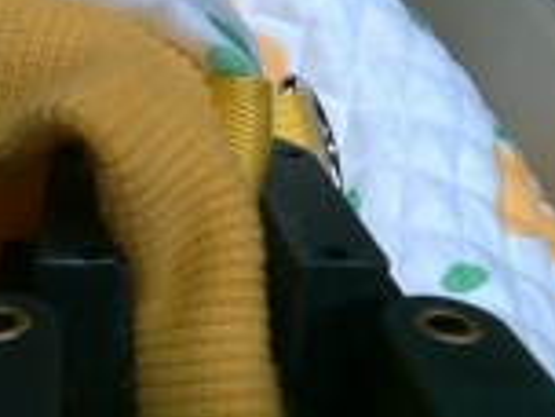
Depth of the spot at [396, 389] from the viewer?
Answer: 0.070 m
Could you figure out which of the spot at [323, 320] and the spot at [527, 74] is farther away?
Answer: The spot at [527, 74]
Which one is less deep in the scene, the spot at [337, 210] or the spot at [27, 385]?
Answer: The spot at [27, 385]
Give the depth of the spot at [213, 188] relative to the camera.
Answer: 0.079 m
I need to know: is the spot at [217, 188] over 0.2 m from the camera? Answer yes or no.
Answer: No
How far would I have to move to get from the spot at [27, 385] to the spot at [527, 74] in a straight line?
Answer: 0.139 m
